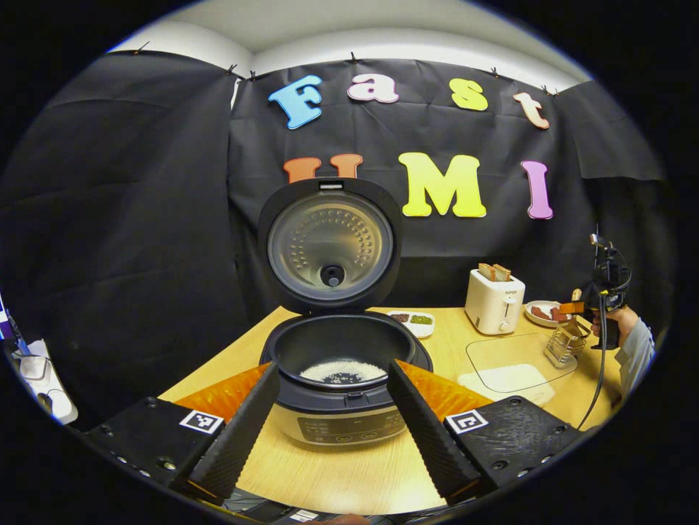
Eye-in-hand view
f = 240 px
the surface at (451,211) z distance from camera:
32 inches
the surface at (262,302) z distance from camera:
37 inches
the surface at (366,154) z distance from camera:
32 inches
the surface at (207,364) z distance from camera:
16 inches
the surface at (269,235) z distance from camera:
13 inches
